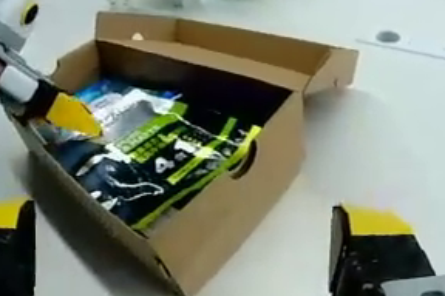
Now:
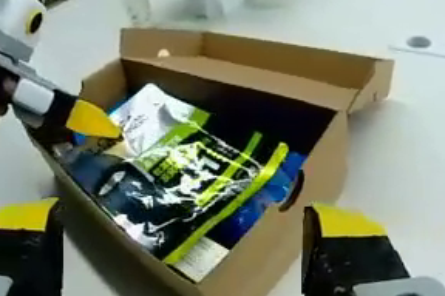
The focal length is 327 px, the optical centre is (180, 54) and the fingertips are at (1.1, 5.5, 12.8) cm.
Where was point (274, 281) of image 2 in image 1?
[231, 251]
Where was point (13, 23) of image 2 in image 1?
[9, 12]
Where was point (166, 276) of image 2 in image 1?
[133, 247]
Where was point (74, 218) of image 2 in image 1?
[48, 193]
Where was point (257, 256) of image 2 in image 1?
[210, 220]
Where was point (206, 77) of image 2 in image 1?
[174, 58]
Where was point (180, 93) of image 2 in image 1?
[150, 73]
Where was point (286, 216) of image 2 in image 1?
[239, 184]
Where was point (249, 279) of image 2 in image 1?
[202, 244]
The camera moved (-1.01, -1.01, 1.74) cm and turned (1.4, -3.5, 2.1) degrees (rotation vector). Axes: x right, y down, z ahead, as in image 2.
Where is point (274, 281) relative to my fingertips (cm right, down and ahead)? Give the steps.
In image 1: (231, 251)
Lens distortion: too large to triangulate
Depth ≈ 17.8 cm
Right of the camera ≈ 6.4 cm
Down from the camera ≈ 15.6 cm
Offset = (right, down, depth) - fingertips = (6.4, 15.6, 17.8) - (1.1, 5.5, 12.8) = (5.3, 10.1, 5.0) cm
If I closed now, would that point be between the fingertips? no
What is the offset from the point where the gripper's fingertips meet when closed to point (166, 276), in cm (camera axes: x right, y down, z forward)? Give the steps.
In image 1: (133, 247)
Lens distortion: too large to triangulate
Depth ≈ 16.3 cm
Right of the camera ≈ -0.9 cm
Down from the camera ≈ 13.3 cm
Offset = (right, down, depth) - fingertips = (-0.9, 13.3, 16.3) - (1.1, 5.5, 12.8) = (-2.0, 7.8, 3.5) cm
If I closed now, would that point be between the fingertips? no
